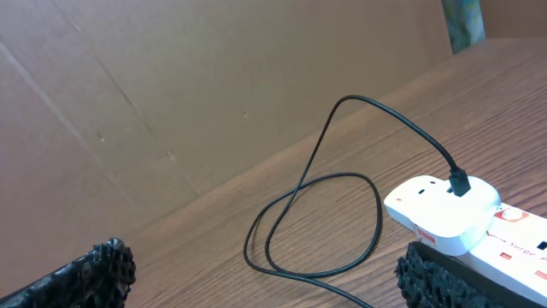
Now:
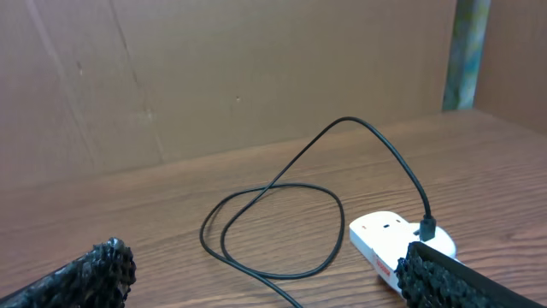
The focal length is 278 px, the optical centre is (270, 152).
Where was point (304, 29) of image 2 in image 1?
[284, 27]
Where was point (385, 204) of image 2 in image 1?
[418, 168]
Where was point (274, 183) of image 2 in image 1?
[302, 183]
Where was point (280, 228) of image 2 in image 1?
[319, 224]
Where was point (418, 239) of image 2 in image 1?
[452, 196]
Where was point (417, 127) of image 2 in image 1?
[431, 78]
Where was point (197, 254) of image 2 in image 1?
[248, 273]
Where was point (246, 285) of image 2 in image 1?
[299, 290]
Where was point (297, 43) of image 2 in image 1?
[281, 42]
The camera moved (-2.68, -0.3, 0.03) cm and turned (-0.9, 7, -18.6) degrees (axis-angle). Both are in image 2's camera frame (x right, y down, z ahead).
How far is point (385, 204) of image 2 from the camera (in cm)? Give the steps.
Same point in image 1: (418, 168)
Lens distortion: small
With the camera's turn undone = (418, 168) rotated by (0.9, -7, 18.6) degrees = (366, 202)
Disparity in x = 366 - 385 = -19 px
Pixels from centre = 366 - 270 = 96 px
Depth = (focal length * move right - pixels from centre * move ahead) / disparity = (278 * (-2.68) - 96 * 0.03) / (-19) = (-745.04 - 2.88) / (-19) = -747.92 / (-19) = 39.4 cm
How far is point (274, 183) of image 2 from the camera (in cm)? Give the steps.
Same point in image 1: (302, 183)
Lens distortion: small
With the camera's turn undone = (302, 183) rotated by (0.9, -7, 18.6) degrees = (258, 182)
Disparity in x = 258 - 274 = -16 px
Pixels from centre = 258 - 270 = -12 px
Depth = (focal length * move right - pixels from centre * move ahead) / disparity = (278 * (-2.68) - (-12) * 0.03) / (-16) = (-745.04 - (-0.36)) / (-16) = -744.68 / (-16) = 46.5 cm
